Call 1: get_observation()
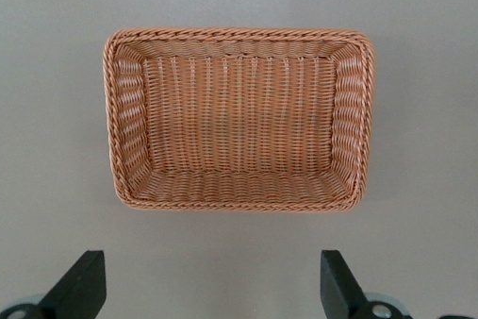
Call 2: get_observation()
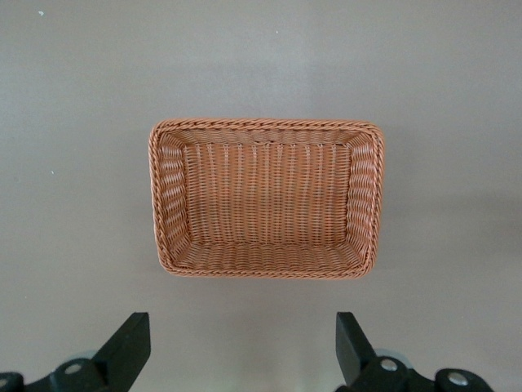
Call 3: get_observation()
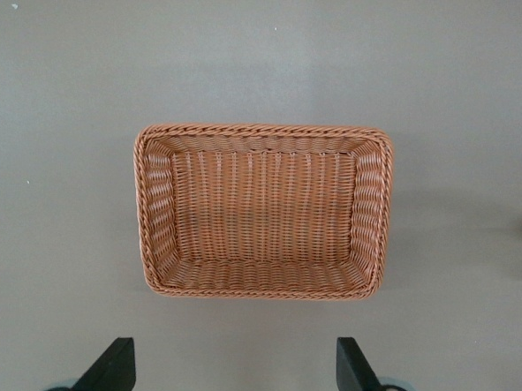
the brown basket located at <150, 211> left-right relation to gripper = left
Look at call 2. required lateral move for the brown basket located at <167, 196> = left
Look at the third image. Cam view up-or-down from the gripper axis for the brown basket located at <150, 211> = up
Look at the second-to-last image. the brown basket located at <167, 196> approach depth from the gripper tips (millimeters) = 333
